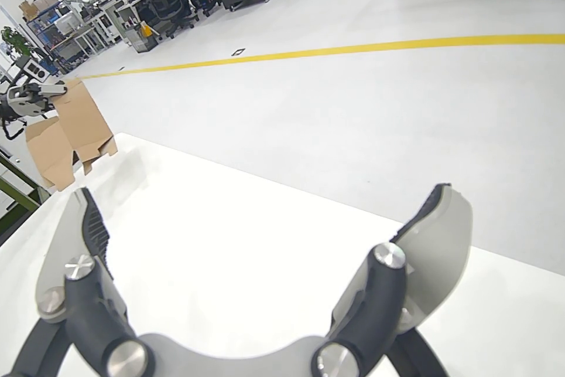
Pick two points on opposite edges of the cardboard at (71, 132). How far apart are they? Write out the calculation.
Actual size ≈ 16.8 cm
Endpoints: (32, 156), (101, 114)
Apparent size = √((101 - 32)² + (156 - 114)²) = 81 px
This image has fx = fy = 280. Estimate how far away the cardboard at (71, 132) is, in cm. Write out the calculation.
Distance from the camera = focal length · actual size / apparent size = 280 · 16.8 / 81 = 58.1 cm
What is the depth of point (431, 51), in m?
1.502
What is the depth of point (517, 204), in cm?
80.1
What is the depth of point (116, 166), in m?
0.705
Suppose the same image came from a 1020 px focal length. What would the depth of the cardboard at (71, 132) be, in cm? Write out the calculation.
Distance from the camera = focal length · actual size / apparent size = 1020 · 16.8 / 81 = 211.6 cm
